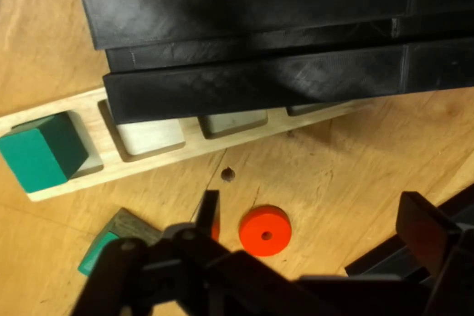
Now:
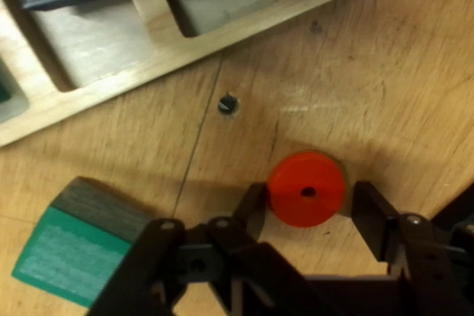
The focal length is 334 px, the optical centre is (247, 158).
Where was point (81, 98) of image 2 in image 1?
[135, 166]
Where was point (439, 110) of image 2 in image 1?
[367, 191]
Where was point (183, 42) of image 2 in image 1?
[204, 141]
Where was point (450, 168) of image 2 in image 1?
[373, 228]
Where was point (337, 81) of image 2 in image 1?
[301, 167]
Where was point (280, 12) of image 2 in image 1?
[267, 130]
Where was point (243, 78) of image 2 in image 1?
[239, 159]
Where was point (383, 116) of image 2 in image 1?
[330, 191]
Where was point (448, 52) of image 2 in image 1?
[376, 157]
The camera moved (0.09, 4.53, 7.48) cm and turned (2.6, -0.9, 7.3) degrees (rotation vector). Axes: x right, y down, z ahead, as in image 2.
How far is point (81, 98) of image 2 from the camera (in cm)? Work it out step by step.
Match in image 1: (135, 166)
Lens distortion: small
With the camera's turn undone = (135, 166) rotated by (-2.6, 0.9, -7.3) degrees = (143, 195)
Disparity in y = 195 − 98 = 97 px
Pixels from centre = 195 − 158 = 37 px
Depth = (focal length × move down − pixels from centre × move ahead) ÷ disparity = (334 × 4.53 − 37 × 7.48) ÷ 97 = (1513.02 − 276.76) ÷ 97 = 1236.26 ÷ 97 = 12.7 cm
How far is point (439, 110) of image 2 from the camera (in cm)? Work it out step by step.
Match in image 1: (367, 191)
Lens distortion: small
With the camera's turn undone = (367, 191) rotated by (-2.6, 0.9, -7.3) degrees = (378, 191)
Disparity in y = 191 − 110 = 81 px
Pixels from centre = 191 − 158 = 33 px
Depth = (focal length × move down − pixels from centre × move ahead) ÷ disparity = (334 × 4.53 − 33 × 7.48) ÷ 81 = (1513.02 − 246.84) ÷ 81 = 1266.18 ÷ 81 = 15.6 cm
